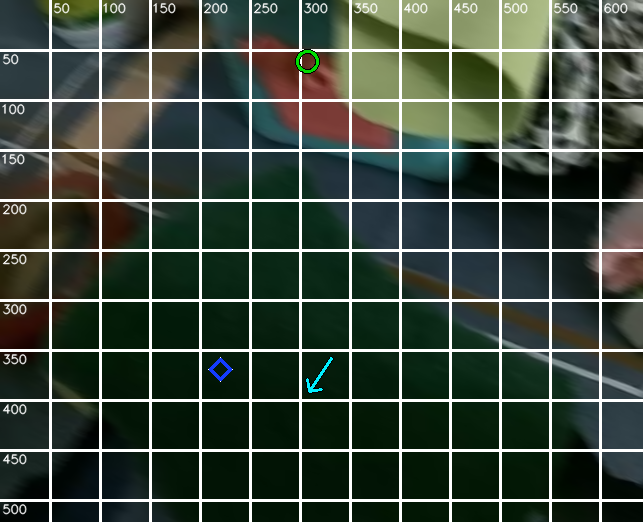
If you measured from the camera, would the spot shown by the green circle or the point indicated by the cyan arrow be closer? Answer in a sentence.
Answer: Comparing how far the spot shown by the green circle and the point indicated by the cyan arrow are from the camera, the nearer is the point indicated by the cyan arrow.
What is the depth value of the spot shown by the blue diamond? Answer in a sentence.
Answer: The depth of the spot shown by the blue diamond is 10.5 centimeters.
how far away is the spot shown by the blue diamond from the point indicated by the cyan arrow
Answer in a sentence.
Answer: The real-world distance between the point indicated by the cyan arrow and the spot shown by the blue diamond is approximately 1.7 centimeters.
